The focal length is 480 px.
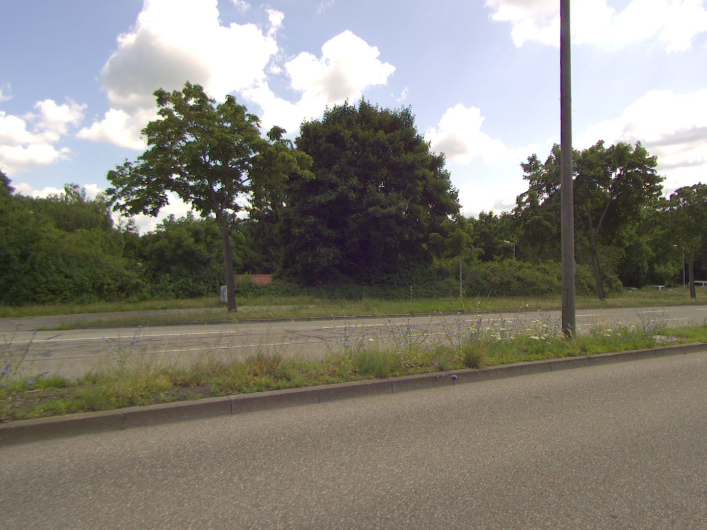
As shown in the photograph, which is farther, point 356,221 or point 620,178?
point 620,178

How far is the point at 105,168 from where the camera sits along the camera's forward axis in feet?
63.0

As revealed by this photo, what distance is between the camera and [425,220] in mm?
29546

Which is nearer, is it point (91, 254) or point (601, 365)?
point (601, 365)

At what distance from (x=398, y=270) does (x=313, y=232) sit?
20.2ft

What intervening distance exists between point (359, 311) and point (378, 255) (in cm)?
1229

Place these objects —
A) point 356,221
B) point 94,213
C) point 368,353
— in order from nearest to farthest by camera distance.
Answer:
point 368,353 → point 356,221 → point 94,213

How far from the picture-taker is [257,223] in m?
51.5

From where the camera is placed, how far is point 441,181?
30229mm

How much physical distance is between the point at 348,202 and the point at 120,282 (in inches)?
508

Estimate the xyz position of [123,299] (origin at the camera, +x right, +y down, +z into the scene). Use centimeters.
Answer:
(-1129, 161, 2354)

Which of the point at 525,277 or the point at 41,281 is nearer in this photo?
the point at 41,281

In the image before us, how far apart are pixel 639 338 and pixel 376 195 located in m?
19.4

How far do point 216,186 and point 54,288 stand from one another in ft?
30.6

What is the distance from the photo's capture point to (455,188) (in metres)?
33.8

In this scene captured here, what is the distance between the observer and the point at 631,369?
7460mm

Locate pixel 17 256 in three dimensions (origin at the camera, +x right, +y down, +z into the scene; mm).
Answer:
(-15099, -368, 21473)

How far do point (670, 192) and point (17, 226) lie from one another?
4317cm

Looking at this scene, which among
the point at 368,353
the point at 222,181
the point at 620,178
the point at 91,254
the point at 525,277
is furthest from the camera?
the point at 525,277

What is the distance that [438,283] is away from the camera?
3191 cm

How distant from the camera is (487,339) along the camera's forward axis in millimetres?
7510

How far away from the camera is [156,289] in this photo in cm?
2446

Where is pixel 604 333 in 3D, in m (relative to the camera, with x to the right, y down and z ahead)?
(4.63, 1.20, 8.97)
